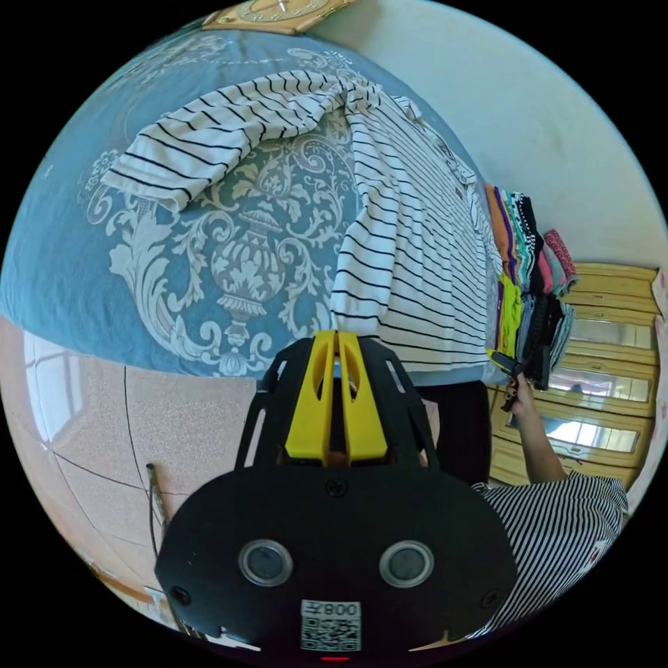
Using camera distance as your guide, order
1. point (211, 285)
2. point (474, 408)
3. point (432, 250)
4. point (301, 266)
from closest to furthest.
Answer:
1. point (211, 285)
2. point (301, 266)
3. point (432, 250)
4. point (474, 408)

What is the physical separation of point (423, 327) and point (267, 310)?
0.329 metres

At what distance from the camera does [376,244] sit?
0.326m

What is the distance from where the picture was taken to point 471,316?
0.585m

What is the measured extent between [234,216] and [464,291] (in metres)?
0.646

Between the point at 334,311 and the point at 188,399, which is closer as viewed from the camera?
the point at 334,311

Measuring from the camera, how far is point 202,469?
0.789 metres

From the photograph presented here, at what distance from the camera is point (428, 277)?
1.378 feet

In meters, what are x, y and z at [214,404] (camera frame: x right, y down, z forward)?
(-0.612, 0.321, 0.841)

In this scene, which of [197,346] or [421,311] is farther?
[421,311]

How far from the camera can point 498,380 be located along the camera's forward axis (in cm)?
106.8

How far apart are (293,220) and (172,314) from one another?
0.668 ft

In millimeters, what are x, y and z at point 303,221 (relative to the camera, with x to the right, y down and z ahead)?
(-50, -175, 256)

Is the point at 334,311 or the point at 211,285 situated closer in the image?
the point at 211,285

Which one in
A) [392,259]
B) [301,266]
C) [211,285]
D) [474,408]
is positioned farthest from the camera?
[474,408]

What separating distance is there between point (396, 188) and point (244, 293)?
0.397 m

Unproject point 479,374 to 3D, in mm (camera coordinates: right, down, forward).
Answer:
(600, 140, 686)

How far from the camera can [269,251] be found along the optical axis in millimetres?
236

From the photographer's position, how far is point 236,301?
21.9 centimetres

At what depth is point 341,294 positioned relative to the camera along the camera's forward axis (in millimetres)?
288

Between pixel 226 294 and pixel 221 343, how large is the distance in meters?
0.059

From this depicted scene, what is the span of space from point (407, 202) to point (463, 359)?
492mm

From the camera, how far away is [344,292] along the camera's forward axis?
0.290 m
